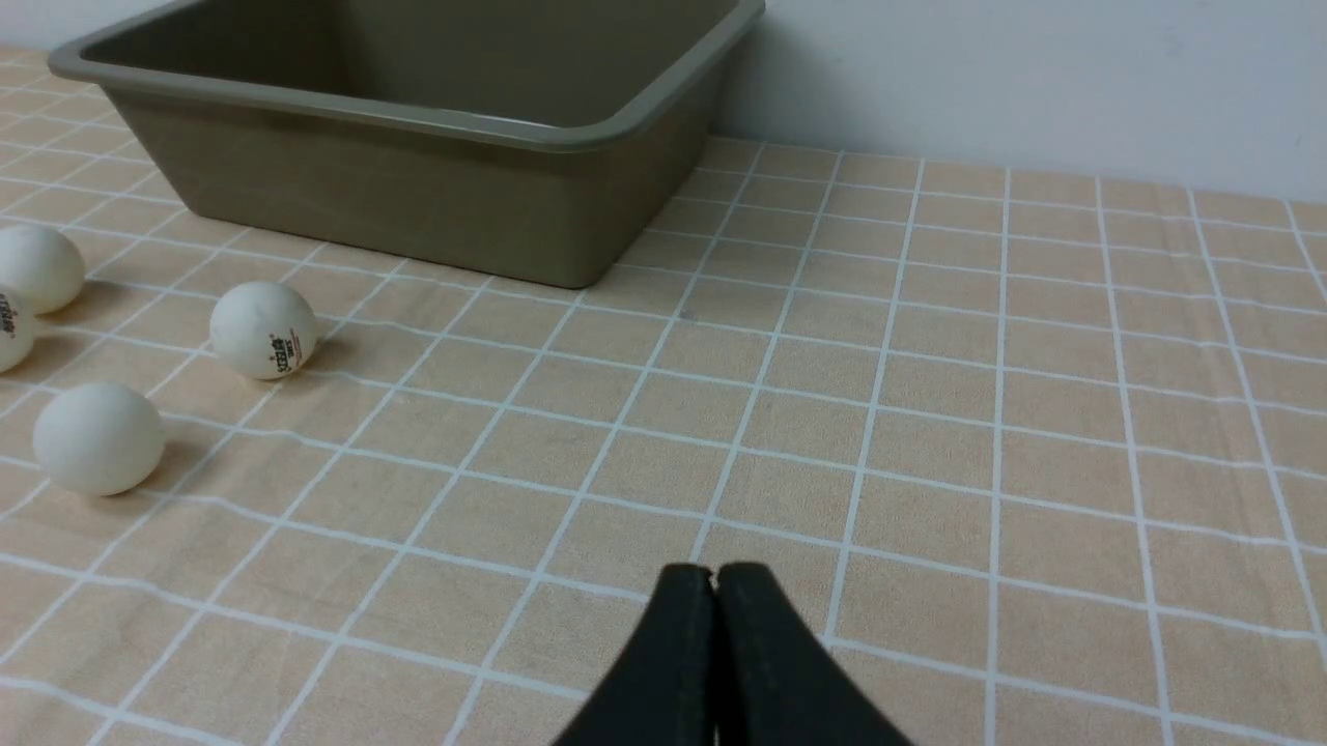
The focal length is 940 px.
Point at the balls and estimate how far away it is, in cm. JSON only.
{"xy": [100, 437], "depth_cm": 32.0}
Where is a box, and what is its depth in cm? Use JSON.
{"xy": [415, 196], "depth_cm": 42.9}
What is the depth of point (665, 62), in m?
0.55
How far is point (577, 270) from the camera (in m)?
0.44
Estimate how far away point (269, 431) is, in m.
0.37
